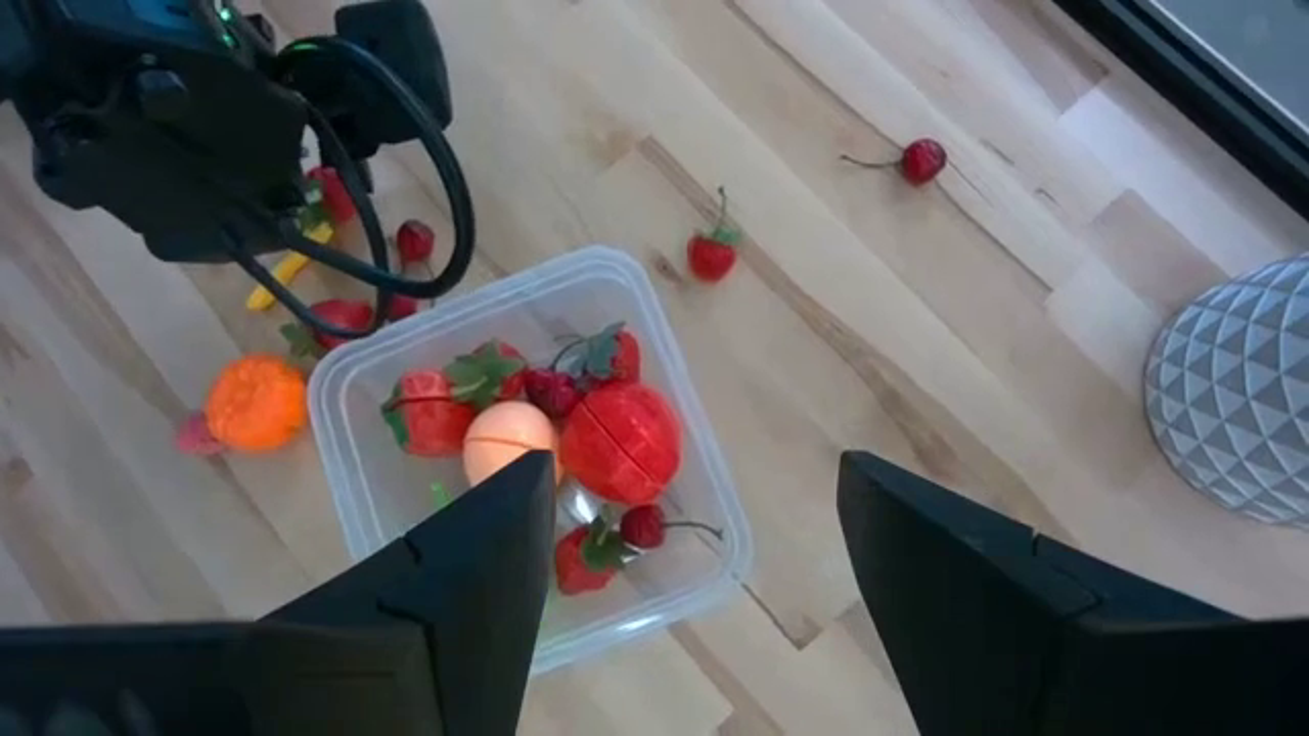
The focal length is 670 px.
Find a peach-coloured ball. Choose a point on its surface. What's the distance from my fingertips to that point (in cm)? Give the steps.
Where the fingertips would meet: pixel (716, 480), depth ~ 10.9 cm
Peach-coloured ball: pixel (508, 438), depth ~ 31.3 cm
Forward = object depth - fingertip depth = 31.3 - 10.9 = 20.4 cm
Right of the fingertips ~ -7.8 cm
Down from the fingertips ~ 1.5 cm
Total distance = sqrt(forward**2 + right**2 + down**2) = sqrt(20.4**2 + (-7.8)**2 + 1.5**2) = 21.9 cm
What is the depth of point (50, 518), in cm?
37.7
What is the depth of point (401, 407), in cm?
33.1
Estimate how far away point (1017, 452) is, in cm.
35.0
